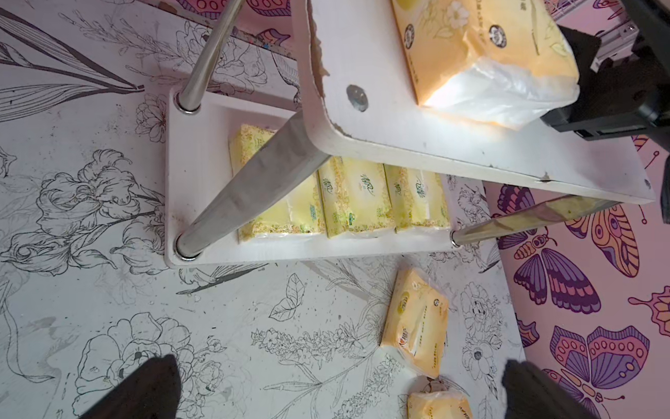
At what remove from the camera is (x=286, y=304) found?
1.562 feet

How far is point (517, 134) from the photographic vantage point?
231 mm

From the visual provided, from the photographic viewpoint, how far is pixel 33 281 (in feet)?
1.11

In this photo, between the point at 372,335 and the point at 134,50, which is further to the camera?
the point at 372,335

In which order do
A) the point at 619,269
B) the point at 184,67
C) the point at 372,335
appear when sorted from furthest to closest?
1. the point at 619,269
2. the point at 372,335
3. the point at 184,67

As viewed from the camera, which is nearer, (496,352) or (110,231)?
(110,231)

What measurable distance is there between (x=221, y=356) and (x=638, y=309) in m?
0.73

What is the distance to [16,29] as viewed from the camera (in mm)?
379

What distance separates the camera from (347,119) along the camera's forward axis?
0.14 meters

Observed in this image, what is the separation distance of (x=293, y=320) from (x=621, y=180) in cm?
40.8

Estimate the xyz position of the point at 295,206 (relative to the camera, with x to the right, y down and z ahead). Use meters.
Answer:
(-0.045, -0.005, 0.393)

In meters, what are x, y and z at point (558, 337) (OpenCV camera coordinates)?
(0.479, 0.253, 0.752)

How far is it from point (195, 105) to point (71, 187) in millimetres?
150

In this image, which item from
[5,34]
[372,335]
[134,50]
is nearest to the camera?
[5,34]

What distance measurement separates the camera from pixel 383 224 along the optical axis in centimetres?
48.2

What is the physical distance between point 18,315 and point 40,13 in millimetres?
317

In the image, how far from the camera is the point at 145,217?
407mm

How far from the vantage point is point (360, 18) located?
0.16 meters

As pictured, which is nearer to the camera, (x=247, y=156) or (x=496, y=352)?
(x=247, y=156)

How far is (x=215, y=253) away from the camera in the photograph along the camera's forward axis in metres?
0.38

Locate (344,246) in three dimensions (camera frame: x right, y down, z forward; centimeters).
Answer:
(1.3, 4.6, 47.7)

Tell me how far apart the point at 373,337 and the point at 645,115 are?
0.44 metres

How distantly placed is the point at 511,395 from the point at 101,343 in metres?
0.39
